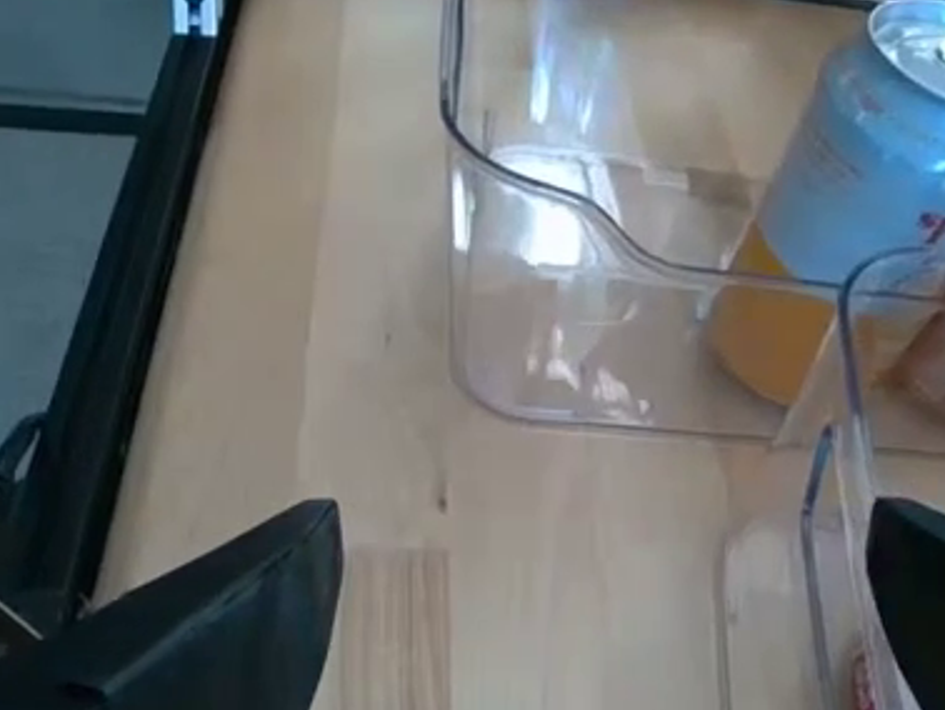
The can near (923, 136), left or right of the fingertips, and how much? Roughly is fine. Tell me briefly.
Roughly 9 centimetres right for the can near (923, 136).
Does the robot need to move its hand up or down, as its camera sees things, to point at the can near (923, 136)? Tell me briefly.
Needs to go up.
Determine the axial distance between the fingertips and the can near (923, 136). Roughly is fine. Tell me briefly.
12 centimetres more.
